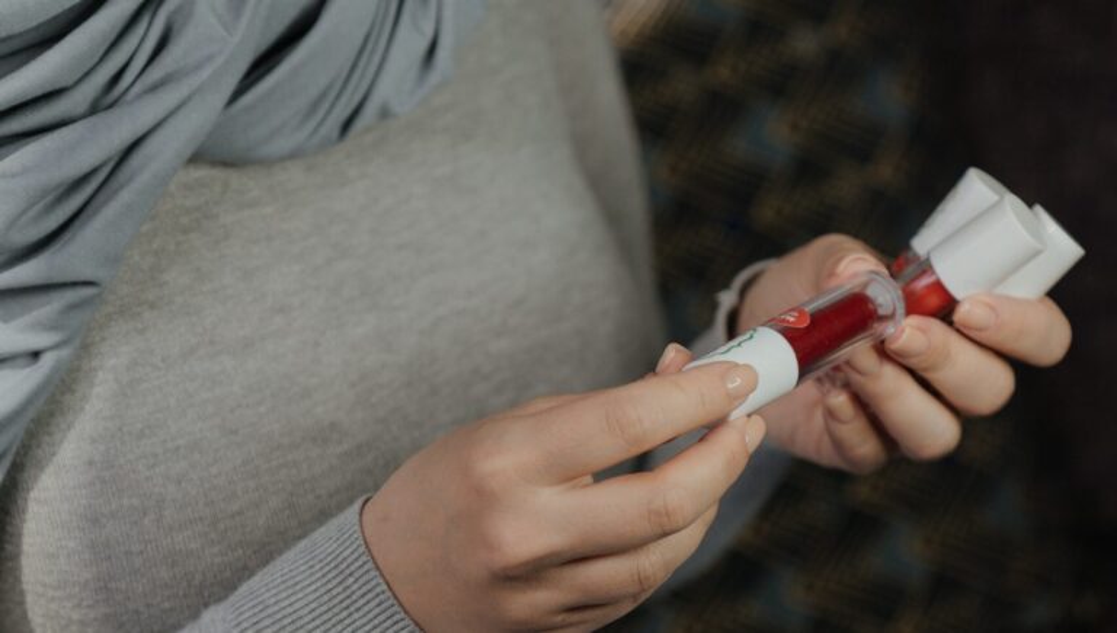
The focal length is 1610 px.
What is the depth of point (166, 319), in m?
0.603
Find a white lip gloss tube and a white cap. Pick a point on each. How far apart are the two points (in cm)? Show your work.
White lip gloss tube: at (812, 336), depth: about 53.9 cm
White cap: at (988, 248), depth: about 53.8 cm
Gap in the image plane: about 6.6 cm
Depth gap = 53.9 - 53.8 = 0.1 cm
Distance = sqrt(gap in the image plane^2 + depth gap^2) = sqrt(6.6^2 + 0.1^2) = 6.6 cm
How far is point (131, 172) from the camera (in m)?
0.586
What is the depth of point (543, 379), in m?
0.672
